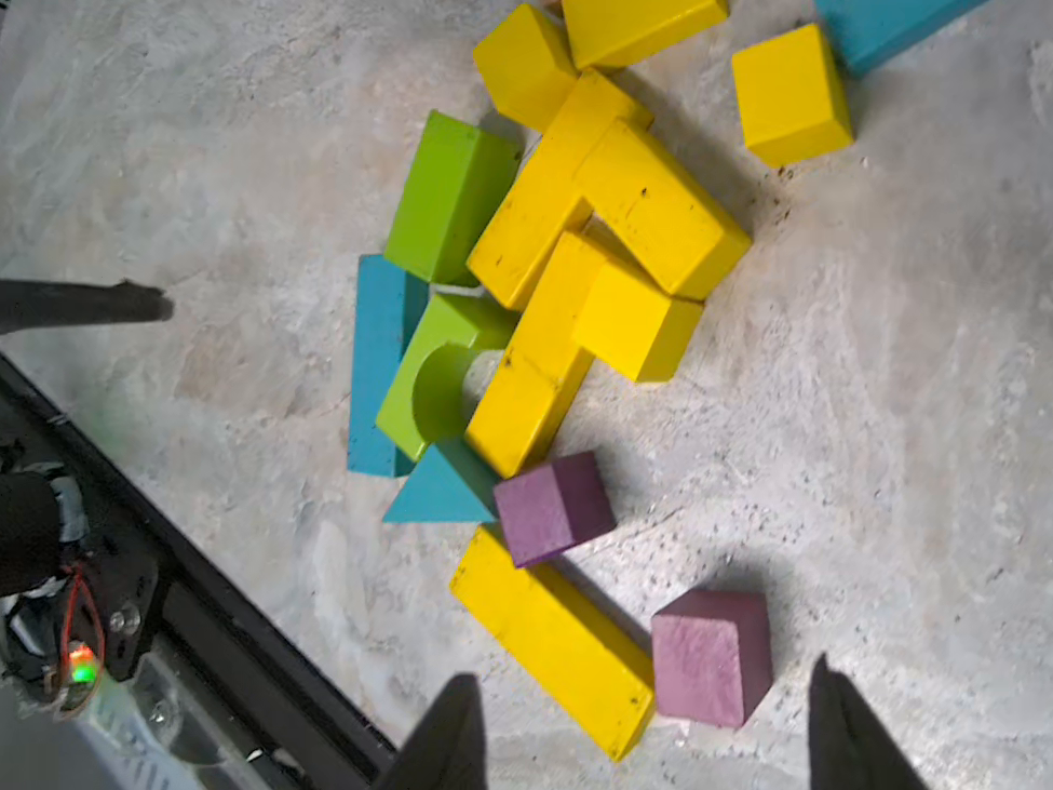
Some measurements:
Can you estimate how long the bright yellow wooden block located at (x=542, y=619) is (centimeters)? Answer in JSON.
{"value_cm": 9.0}
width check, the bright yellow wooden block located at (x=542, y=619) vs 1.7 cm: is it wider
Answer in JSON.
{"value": true}
